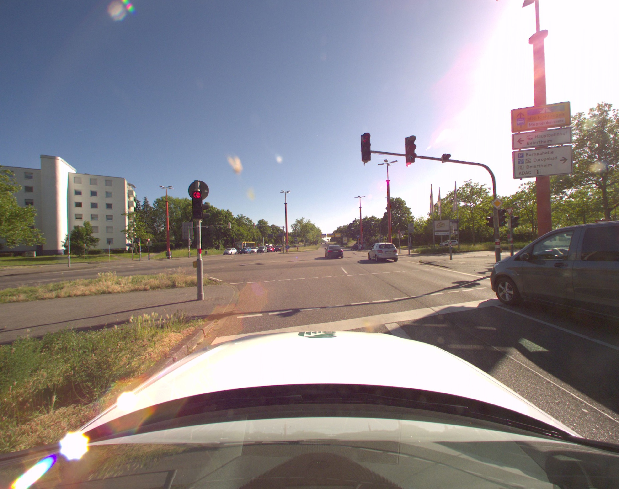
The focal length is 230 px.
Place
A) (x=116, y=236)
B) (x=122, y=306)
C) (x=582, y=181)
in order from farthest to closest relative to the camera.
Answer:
(x=116, y=236) → (x=582, y=181) → (x=122, y=306)

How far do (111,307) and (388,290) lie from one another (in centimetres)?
805

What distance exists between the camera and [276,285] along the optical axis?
922 cm

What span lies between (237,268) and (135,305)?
32.5ft

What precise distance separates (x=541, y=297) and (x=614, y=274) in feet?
4.73

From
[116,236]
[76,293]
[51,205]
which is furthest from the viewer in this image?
[116,236]

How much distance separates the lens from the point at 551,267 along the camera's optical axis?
4580 mm

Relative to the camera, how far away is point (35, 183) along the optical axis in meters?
49.4

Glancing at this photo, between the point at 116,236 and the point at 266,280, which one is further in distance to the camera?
the point at 116,236

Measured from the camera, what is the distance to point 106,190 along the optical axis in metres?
55.3

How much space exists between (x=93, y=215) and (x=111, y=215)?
3.38 meters

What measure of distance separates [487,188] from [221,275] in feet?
125

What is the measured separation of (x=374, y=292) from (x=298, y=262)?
13.5 meters

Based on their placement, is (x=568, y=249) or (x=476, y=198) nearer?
(x=568, y=249)

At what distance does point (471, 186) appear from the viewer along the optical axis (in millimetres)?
36272

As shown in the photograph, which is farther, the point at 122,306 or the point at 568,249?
the point at 122,306

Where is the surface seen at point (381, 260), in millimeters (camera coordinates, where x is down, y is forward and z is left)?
(1529, 20801, -6071)

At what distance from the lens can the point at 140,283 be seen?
9377 mm

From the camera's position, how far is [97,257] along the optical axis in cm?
4476

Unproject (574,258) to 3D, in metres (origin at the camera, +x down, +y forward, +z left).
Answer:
(0.28, 4.20, -4.72)

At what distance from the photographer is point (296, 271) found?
44.3 feet

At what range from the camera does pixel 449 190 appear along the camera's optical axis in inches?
1515

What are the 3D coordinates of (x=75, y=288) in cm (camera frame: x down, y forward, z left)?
(165, 847, 872)
